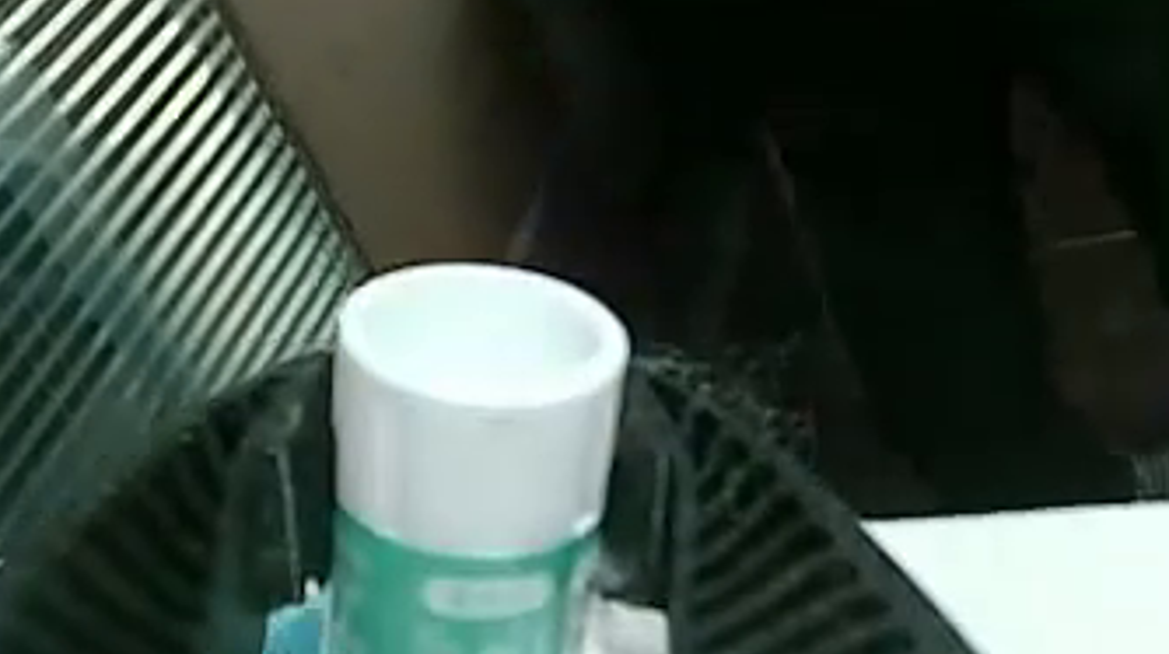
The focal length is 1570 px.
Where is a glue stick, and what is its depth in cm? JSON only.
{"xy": [474, 375], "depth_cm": 11.9}
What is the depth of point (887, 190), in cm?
101.9
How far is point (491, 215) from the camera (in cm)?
135.9
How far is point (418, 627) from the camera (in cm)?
12.6
